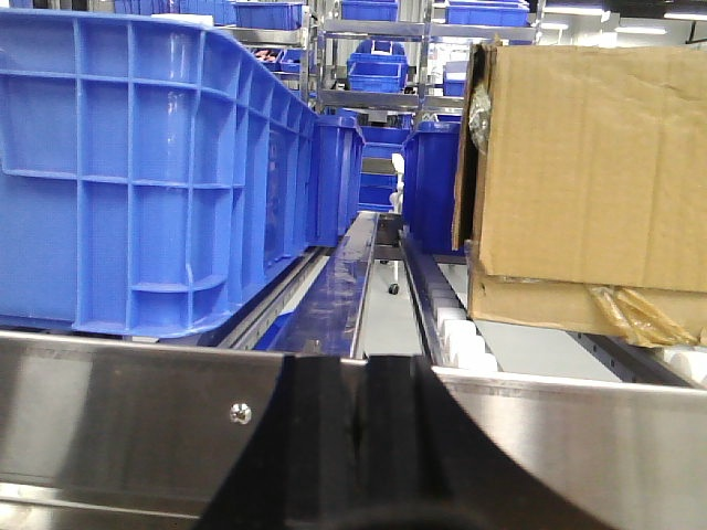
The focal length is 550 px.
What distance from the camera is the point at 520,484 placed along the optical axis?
7.2 centimetres

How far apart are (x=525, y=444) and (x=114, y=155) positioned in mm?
238

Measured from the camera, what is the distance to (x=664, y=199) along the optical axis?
359 mm

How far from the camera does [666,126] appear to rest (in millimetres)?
355

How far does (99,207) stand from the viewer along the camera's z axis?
0.287 meters

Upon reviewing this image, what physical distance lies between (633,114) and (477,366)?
0.649 feet

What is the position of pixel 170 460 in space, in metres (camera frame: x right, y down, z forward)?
(-0.076, 0.089, 0.232)

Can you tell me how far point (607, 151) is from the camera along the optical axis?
0.364 metres

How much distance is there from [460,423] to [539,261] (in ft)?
1.026

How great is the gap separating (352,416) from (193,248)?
225 mm

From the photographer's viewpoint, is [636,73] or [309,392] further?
[636,73]

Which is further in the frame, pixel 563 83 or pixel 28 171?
pixel 563 83

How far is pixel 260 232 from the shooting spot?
401 mm

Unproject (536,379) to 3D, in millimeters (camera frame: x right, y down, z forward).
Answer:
(79, 56, 237)

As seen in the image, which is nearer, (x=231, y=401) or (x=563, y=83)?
(x=231, y=401)

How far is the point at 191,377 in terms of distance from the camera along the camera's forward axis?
0.749 ft

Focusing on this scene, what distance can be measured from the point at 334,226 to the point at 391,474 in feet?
2.171

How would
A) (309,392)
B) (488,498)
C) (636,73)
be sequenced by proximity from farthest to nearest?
(636,73) > (309,392) > (488,498)

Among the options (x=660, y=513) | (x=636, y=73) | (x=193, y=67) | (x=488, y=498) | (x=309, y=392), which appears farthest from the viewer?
(x=636, y=73)

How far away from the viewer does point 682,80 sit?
351 mm

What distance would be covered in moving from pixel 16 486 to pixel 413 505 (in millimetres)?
249

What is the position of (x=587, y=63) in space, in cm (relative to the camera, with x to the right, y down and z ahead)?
(15.4, -12.2, 36.2)

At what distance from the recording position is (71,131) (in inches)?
11.03
